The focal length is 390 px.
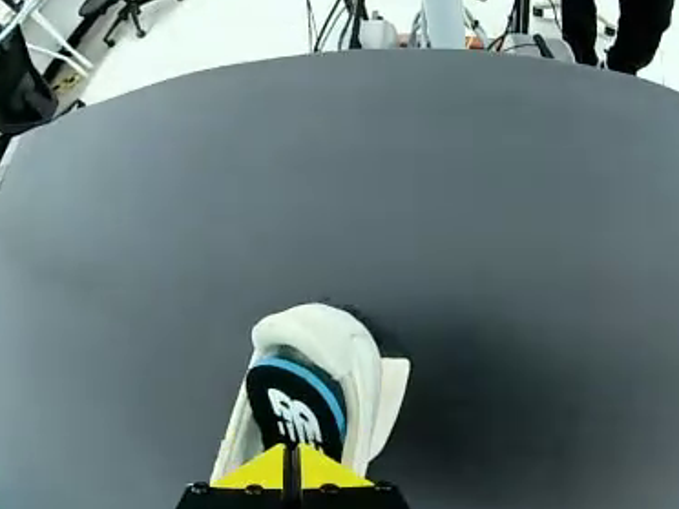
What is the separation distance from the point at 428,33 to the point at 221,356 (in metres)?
0.849

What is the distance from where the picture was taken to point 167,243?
1.198 feet

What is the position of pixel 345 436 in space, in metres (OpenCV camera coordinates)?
(0.005, 0.091, 0.178)

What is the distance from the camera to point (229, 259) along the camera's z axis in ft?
1.111

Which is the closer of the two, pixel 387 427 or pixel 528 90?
pixel 387 427

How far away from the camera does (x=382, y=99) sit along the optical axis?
0.364 metres

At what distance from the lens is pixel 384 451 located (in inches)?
9.74

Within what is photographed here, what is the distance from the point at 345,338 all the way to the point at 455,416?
0.398 feet

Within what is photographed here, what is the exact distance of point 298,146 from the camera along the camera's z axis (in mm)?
367

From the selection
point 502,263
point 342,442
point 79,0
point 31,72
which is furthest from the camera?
point 79,0

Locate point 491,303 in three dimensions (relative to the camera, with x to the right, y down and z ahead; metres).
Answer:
(0.114, 0.034, 0.270)

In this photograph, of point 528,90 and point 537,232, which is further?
point 528,90

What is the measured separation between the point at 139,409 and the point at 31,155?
0.588 meters

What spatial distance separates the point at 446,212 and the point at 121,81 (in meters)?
2.467

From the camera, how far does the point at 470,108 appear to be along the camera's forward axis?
33.7 cm

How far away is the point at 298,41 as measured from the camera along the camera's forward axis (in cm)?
163.9

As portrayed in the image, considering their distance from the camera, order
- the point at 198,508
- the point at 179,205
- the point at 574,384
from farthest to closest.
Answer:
the point at 179,205 > the point at 574,384 > the point at 198,508

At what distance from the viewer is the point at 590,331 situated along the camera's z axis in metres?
0.243

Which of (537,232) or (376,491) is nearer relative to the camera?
(376,491)

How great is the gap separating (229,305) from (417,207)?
0.180m

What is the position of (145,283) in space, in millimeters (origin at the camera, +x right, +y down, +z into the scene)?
(-196, 26, 355)

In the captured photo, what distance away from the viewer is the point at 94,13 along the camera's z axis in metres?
1.840

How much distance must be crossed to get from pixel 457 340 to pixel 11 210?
73.1 centimetres
